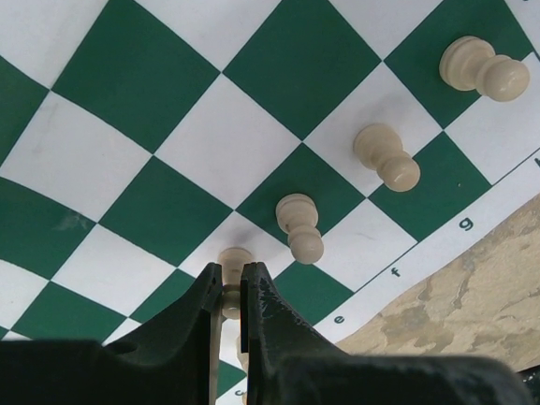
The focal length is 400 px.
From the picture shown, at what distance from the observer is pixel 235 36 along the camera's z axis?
12.0 centimetres

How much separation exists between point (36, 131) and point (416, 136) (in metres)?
0.130

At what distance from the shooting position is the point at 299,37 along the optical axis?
12.3 centimetres

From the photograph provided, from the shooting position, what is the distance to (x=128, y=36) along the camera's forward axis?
116 mm

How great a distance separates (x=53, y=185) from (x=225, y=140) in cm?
6.2

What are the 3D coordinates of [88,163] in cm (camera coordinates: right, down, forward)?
(-6.2, -1.3, 13.6)

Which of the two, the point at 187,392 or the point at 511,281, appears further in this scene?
the point at 511,281

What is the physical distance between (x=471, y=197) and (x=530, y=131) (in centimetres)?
3.2

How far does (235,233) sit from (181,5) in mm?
84

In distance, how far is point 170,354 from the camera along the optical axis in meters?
0.065

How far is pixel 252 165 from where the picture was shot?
145 mm

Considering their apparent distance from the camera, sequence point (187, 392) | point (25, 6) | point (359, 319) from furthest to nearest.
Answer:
1. point (359, 319)
2. point (25, 6)
3. point (187, 392)

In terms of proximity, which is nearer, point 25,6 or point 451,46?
point 25,6

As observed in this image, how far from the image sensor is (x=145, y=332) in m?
0.082

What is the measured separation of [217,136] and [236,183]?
0.066ft

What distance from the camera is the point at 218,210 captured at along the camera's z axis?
154mm

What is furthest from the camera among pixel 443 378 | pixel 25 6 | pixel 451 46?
pixel 451 46

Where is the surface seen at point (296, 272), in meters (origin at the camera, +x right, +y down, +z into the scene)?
(0.011, 0.031, 0.176)

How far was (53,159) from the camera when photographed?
0.437 ft

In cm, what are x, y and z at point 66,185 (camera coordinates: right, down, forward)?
(-7.1, -0.6, 13.9)

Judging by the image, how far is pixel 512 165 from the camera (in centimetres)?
15.9

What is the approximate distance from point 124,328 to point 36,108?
10.5cm

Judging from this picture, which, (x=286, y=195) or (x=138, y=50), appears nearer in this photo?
(x=138, y=50)
